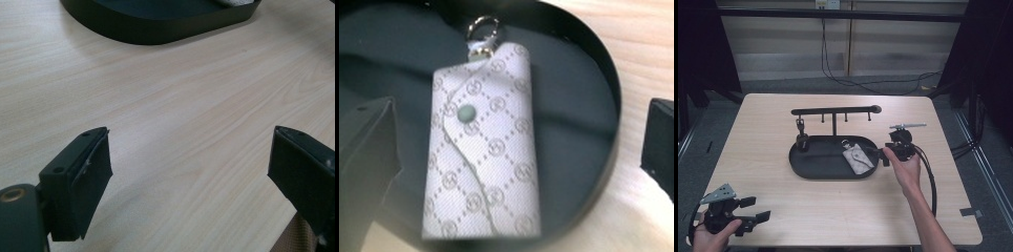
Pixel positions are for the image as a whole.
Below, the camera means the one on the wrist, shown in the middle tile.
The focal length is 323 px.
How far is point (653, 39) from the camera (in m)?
0.193
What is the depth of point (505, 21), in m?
0.229
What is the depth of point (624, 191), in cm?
16.1
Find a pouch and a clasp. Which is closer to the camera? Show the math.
Pouch: at (486, 145), depth ≈ 16.5 cm
Clasp: at (483, 30), depth ≈ 23.4 cm
Depths: 16.5 < 23.4
Closer to the camera: pouch
